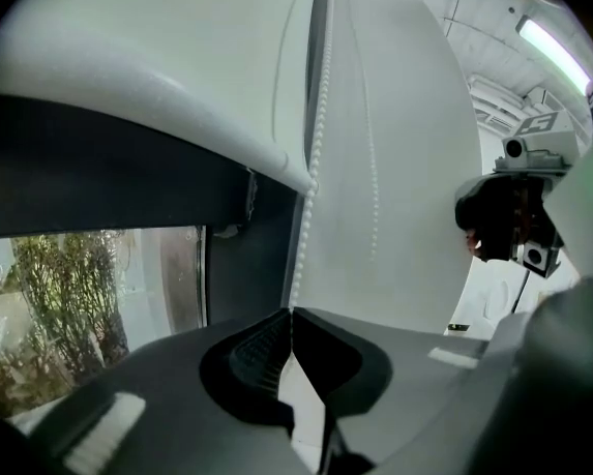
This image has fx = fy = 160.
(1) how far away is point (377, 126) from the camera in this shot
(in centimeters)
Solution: Around 16 cm.
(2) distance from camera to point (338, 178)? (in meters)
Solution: Around 0.18 m.
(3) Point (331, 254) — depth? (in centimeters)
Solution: Around 19 cm.
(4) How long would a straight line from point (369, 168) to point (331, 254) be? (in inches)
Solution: Around 5 in.
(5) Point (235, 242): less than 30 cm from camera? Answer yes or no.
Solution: Yes.
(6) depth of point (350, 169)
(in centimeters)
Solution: Around 18 cm.
